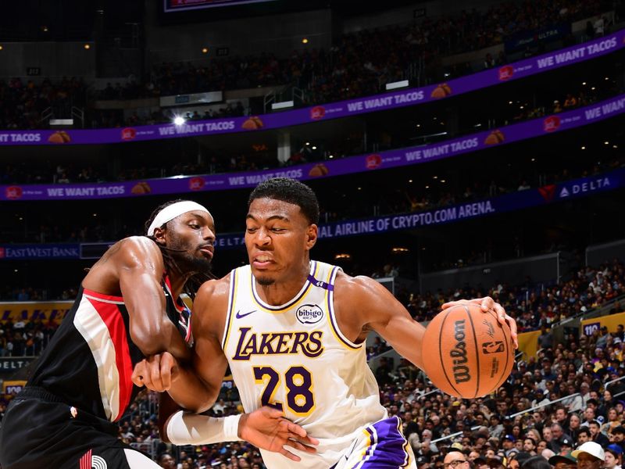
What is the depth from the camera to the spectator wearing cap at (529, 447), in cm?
1175.8
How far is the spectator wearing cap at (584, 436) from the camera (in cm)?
1141.4
